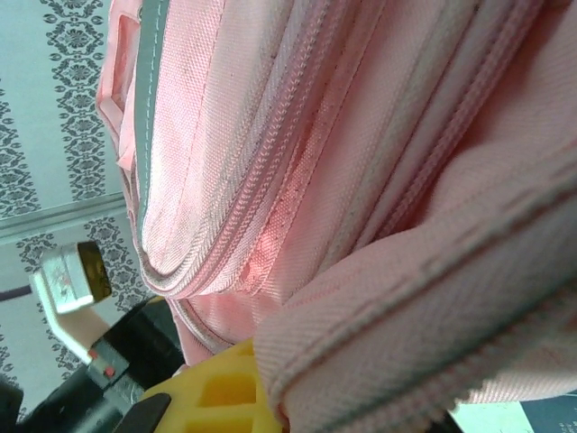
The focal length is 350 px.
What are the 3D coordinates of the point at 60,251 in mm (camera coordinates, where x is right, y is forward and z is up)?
(-156, 237, -24)

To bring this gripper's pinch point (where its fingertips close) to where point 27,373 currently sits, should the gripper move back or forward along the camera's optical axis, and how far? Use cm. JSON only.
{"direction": "forward", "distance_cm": 58.0}

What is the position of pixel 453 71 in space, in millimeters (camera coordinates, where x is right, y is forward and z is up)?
(30, 64, 27)

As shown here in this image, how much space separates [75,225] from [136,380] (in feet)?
2.464

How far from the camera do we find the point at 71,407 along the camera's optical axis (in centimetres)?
22.8

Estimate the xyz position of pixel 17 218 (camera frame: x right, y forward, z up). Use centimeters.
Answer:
(-59.8, 76.4, -0.5)

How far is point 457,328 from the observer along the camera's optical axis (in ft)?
0.139

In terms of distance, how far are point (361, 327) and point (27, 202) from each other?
895mm

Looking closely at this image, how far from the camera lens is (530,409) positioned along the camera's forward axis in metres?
0.188

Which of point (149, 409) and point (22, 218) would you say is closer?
point (149, 409)

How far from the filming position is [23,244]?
77.2cm

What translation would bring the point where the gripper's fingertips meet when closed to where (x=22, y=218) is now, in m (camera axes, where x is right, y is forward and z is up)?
(-0.594, 0.676, 0.031)

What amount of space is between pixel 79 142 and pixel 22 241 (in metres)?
0.296

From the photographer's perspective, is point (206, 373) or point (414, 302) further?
point (206, 373)

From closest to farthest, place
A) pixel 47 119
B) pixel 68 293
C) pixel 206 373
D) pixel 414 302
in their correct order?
1. pixel 414 302
2. pixel 206 373
3. pixel 68 293
4. pixel 47 119

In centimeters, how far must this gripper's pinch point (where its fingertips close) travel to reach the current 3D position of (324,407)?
4.8

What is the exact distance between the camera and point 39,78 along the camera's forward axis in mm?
522

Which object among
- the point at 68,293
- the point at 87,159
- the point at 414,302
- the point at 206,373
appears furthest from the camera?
the point at 87,159

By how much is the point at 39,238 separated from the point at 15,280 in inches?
4.03

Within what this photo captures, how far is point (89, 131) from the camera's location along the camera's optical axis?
657mm

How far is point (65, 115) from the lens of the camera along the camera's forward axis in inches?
23.69

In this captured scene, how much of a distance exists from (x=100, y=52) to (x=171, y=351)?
49.9 centimetres

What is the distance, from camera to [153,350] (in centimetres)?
24.0

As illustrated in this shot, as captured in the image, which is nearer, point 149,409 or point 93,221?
point 149,409

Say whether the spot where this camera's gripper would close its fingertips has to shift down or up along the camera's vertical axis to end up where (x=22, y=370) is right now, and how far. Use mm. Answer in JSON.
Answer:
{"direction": "down", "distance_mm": 261}

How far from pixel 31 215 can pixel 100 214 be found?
13.9 centimetres

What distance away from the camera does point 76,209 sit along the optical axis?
82.9 cm
